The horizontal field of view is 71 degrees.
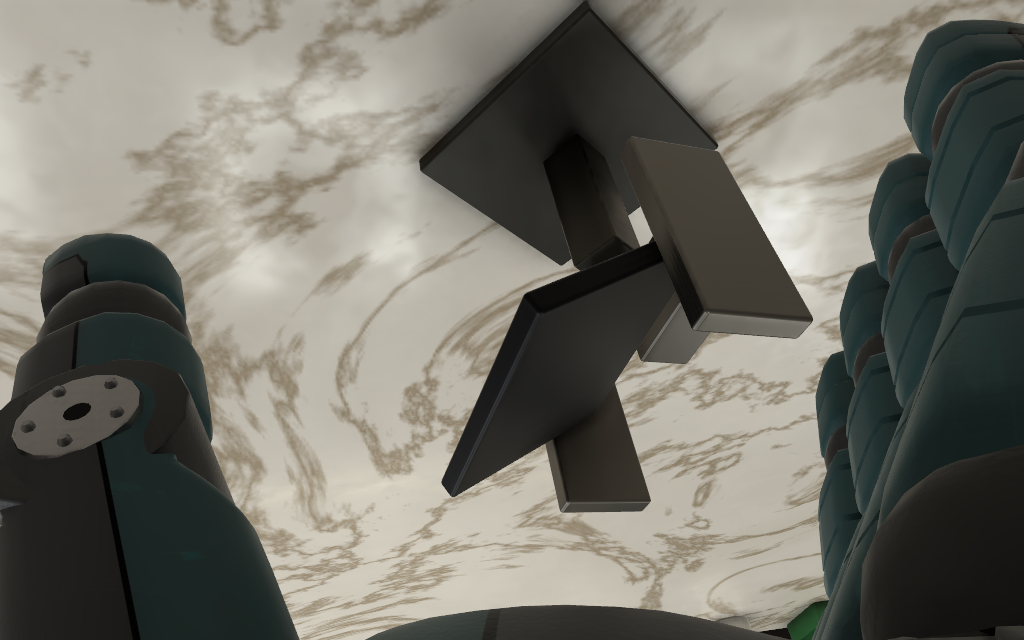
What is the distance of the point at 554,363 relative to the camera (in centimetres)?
30.1

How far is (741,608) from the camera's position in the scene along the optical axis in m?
1.34

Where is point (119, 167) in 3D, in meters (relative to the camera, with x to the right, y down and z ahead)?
(-0.233, -0.091, 0.423)

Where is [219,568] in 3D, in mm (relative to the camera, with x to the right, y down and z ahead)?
(-38, 32, 93)

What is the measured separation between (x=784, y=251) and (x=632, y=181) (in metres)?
0.30

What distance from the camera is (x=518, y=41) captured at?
40.3 centimetres

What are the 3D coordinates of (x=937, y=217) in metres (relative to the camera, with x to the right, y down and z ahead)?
(0.070, -0.017, 0.117)

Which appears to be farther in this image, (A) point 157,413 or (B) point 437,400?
(B) point 437,400

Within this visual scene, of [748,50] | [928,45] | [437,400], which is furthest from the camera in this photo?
[437,400]

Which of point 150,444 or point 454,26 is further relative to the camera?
point 454,26

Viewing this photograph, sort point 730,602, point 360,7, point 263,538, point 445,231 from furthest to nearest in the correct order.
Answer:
point 730,602
point 263,538
point 445,231
point 360,7

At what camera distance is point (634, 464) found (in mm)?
396

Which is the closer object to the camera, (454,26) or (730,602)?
(454,26)

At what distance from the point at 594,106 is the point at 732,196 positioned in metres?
0.14

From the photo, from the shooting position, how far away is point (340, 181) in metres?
0.46

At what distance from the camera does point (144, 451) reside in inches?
4.17

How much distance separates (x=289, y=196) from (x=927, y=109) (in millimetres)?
395

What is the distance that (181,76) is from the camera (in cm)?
38.7

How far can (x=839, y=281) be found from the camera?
620 mm

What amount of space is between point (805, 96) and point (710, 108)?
6.4cm

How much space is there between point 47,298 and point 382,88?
0.29 meters

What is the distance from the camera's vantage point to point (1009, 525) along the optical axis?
0.05 m

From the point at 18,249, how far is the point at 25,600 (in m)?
0.46
